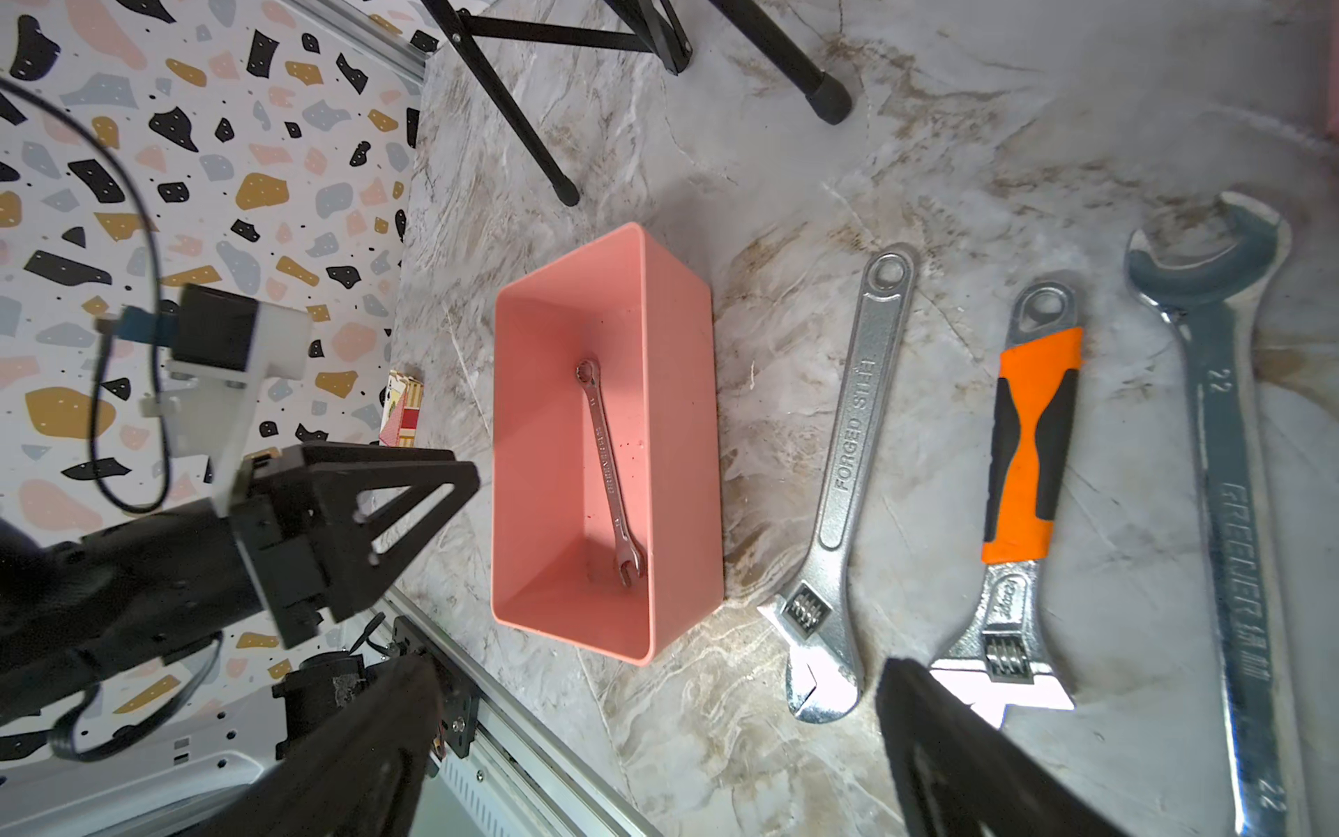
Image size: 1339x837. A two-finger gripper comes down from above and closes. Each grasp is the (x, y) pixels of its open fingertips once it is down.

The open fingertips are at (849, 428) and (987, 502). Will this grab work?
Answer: No

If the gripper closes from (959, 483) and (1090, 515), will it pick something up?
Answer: Yes

